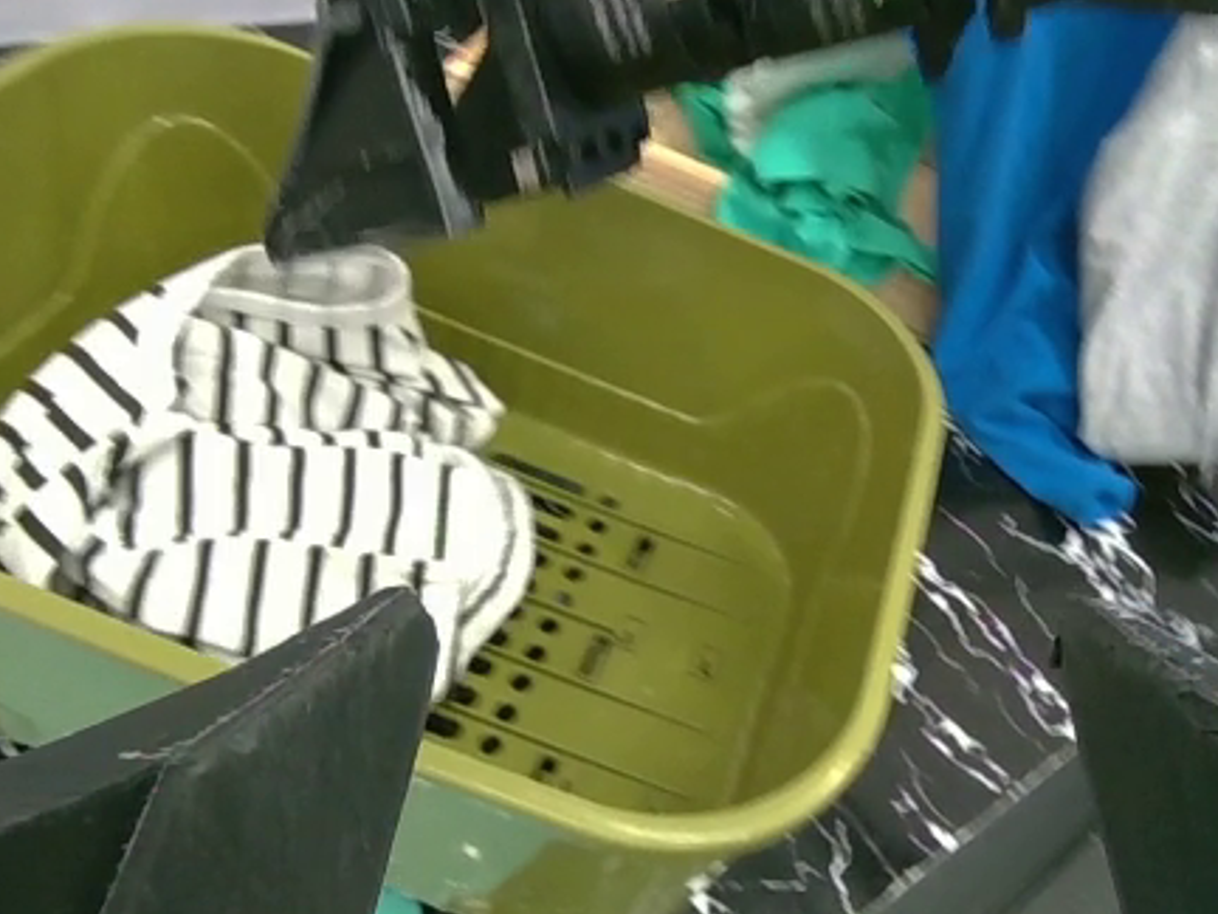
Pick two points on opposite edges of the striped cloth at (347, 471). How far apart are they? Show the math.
Physical size ≈ 18.6 cm
Endpoints: (55, 355), (532, 546)
Size in pixels = √((532 - 55)² + (546 - 355)²) = 514 px
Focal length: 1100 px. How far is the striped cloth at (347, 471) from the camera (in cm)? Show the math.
Depth = focal length · physical size / size in pixels = 1100 · 18.6 / 514 = 39.8 cm
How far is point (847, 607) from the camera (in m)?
0.416
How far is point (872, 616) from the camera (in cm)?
37.2
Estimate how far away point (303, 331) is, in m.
0.452
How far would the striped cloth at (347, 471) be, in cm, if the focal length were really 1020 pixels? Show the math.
Depth = focal length · physical size / size in pixels = 1020 · 18.6 / 514 = 36.9 cm
